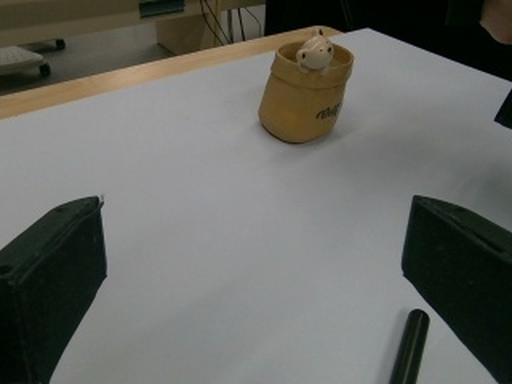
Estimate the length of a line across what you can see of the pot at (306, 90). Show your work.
Real span: about 7.4 cm
Opposite edges: (270, 75), (343, 96)
Span in pixels = sqrt((343 - 270)^2 + (96 - 75)^2) = 76 px
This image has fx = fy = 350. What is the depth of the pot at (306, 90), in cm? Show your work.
Distance = focal length * real span / span in pixels = 350 * 7.4 / 76 = 34.1 cm
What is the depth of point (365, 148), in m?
0.35
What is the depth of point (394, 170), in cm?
32.8
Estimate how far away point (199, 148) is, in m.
0.34
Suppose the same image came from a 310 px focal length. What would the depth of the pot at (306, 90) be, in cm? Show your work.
Distance = focal length * real span / span in pixels = 310 * 7.4 / 76 = 30.2 cm
